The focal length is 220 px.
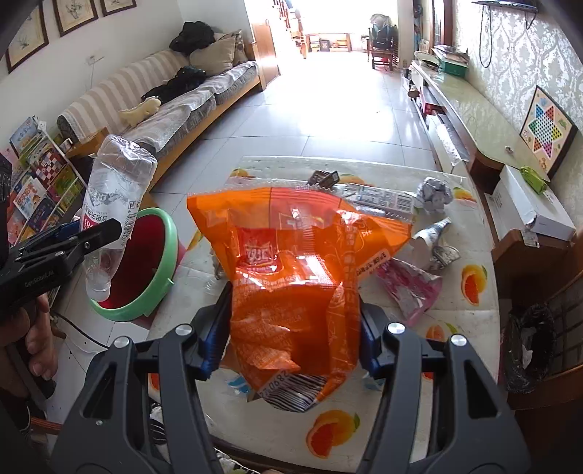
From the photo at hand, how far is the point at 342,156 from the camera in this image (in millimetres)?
1188

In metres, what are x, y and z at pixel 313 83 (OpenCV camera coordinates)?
(0.263, -1.597, 2.093)

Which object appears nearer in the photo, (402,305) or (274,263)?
(274,263)

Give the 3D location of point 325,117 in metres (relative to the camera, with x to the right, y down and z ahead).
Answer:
(0.263, -0.833, 1.519)

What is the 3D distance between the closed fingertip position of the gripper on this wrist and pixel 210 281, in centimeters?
24.1

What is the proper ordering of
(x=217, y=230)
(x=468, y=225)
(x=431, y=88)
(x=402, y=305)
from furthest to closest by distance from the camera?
(x=431, y=88)
(x=468, y=225)
(x=402, y=305)
(x=217, y=230)

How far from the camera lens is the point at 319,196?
0.110 metres

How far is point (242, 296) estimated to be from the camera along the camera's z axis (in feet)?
0.266

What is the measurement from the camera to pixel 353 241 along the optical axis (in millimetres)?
92

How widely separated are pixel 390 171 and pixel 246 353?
1.458 ft

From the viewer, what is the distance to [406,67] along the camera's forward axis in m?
2.192

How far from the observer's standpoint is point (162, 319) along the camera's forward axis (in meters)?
0.297

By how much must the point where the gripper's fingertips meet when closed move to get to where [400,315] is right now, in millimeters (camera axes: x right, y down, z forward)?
(145, 78, 126)

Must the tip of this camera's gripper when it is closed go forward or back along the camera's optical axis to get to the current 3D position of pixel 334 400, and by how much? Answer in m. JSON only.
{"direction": "forward", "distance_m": 0.076}

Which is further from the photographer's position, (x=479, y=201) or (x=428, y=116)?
(x=428, y=116)

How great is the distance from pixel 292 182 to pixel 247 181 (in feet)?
0.318

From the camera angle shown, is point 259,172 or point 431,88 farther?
point 431,88

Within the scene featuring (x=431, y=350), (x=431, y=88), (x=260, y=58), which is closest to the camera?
(x=431, y=350)

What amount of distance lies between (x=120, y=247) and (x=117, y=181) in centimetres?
6.2

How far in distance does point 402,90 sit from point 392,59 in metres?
1.028

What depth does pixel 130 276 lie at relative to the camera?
0.447 m

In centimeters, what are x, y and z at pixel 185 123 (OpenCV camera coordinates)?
(-65.4, -66.0, 118.1)

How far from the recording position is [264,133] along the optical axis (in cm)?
147.5

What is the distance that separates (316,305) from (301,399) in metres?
0.042

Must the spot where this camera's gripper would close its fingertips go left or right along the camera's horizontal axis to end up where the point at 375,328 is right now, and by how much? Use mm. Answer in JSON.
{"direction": "right", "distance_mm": 31}

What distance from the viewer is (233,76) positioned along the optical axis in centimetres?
155.9

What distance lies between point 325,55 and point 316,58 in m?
0.383
